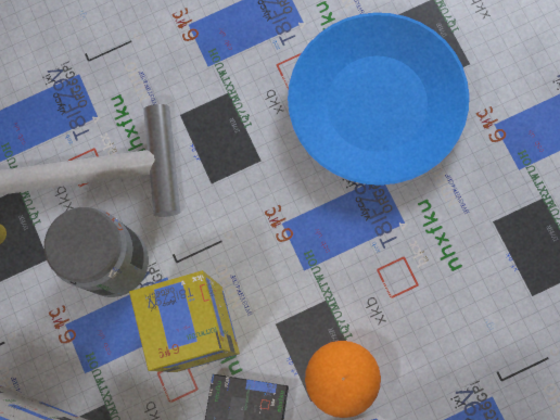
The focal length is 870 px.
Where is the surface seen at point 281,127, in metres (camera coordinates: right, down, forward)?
(0.002, -0.084, 0.883)

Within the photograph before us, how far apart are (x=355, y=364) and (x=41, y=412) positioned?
0.926ft

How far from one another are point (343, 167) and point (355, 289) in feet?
0.391

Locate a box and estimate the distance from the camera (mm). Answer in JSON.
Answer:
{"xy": [183, 322], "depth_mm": 719}

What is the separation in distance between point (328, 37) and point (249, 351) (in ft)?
1.059

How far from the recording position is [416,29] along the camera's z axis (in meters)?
0.872

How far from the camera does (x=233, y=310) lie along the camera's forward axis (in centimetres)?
85.0

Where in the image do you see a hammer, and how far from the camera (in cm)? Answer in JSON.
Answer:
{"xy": [85, 170], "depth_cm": 86.1}

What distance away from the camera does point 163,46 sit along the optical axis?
90.8 centimetres

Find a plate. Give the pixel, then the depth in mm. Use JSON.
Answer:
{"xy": [378, 99], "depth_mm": 878}

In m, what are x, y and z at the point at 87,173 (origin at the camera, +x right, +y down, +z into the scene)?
(-0.191, -0.037, 0.861)

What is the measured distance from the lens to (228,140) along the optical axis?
34.79 inches

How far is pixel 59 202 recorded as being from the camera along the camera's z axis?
88.2cm

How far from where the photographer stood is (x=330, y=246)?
0.856m

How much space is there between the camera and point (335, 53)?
883 mm

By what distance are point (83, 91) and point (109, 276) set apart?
23.7cm

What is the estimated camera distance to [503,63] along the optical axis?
882mm
